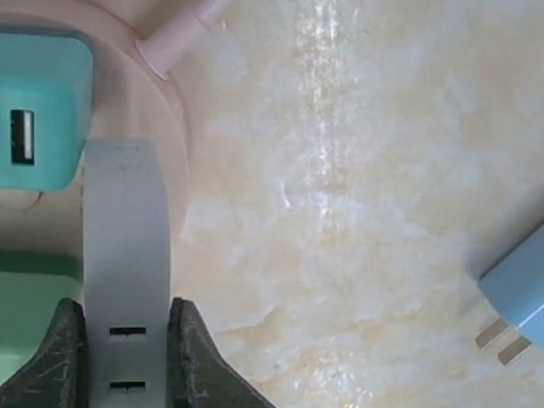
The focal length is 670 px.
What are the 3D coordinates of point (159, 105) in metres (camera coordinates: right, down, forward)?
(-0.031, -0.027, 0.183)

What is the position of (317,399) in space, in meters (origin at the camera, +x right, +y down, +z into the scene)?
(0.018, 0.080, 0.278)

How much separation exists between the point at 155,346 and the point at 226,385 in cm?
2.9

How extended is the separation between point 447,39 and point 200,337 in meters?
0.138

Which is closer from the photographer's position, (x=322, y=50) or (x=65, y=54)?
(x=65, y=54)

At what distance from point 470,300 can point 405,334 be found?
0.088ft

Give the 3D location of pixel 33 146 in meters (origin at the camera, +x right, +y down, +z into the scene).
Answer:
(-0.050, -0.012, 0.134)

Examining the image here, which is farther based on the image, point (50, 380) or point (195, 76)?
point (195, 76)

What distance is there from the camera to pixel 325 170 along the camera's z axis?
231mm

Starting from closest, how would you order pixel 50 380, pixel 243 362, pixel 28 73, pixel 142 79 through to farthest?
pixel 50 380 → pixel 28 73 → pixel 142 79 → pixel 243 362

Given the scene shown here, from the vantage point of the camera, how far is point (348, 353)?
269mm

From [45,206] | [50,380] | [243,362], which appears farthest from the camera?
[243,362]

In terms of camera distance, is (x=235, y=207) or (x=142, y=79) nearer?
(x=142, y=79)

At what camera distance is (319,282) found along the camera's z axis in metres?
0.252

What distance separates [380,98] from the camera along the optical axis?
22.2 centimetres

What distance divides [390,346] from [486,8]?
12.8 centimetres

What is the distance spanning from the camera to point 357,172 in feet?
0.766

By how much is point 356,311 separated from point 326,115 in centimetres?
8.0

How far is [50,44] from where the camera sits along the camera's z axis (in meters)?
0.146

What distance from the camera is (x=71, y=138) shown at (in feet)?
0.447

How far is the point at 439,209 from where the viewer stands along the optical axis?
245 mm

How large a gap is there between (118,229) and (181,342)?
0.076 ft

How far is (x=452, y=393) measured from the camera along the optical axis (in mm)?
286
